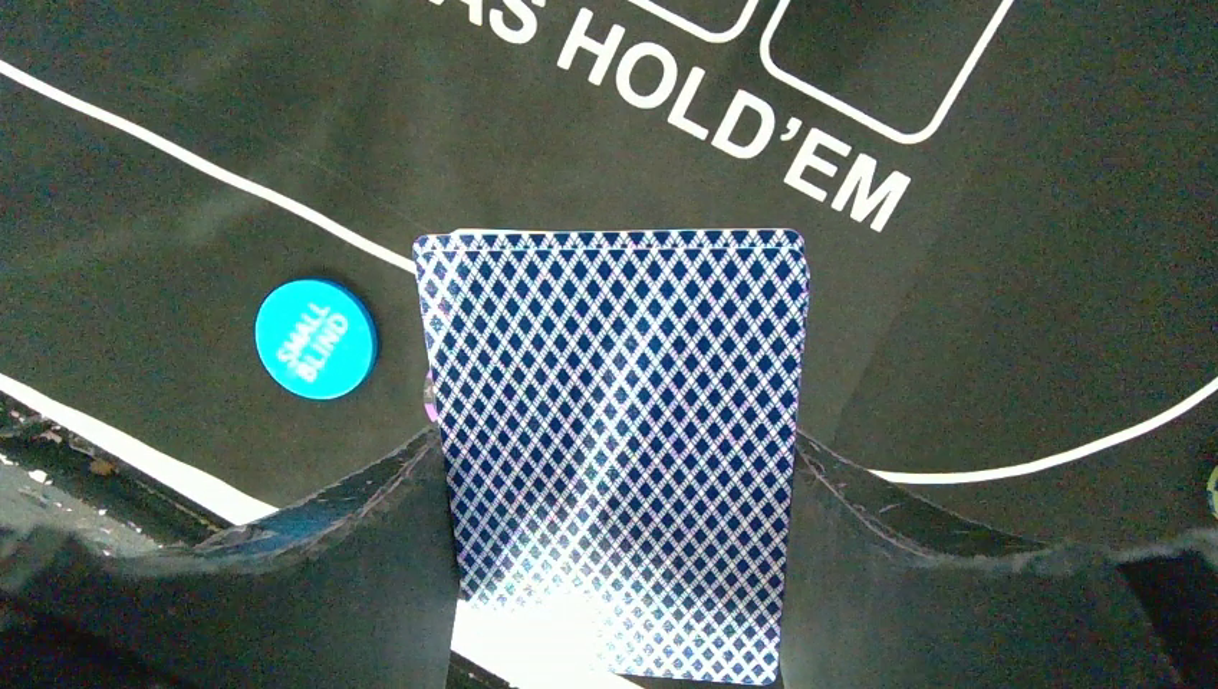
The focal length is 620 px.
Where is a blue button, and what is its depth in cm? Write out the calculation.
Position in the image: (315, 330)
Edges: (256, 345), (375, 334)
Apparent span = √((375 - 256)² + (345 - 334)²) = 120 px
Physical span ≈ 5.1 cm
Depth = focal length · physical span / apparent span = 620 · 5.1 / 120 = 26.4 cm
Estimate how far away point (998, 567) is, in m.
0.05
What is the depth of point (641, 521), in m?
0.11
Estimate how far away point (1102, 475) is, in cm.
24.6
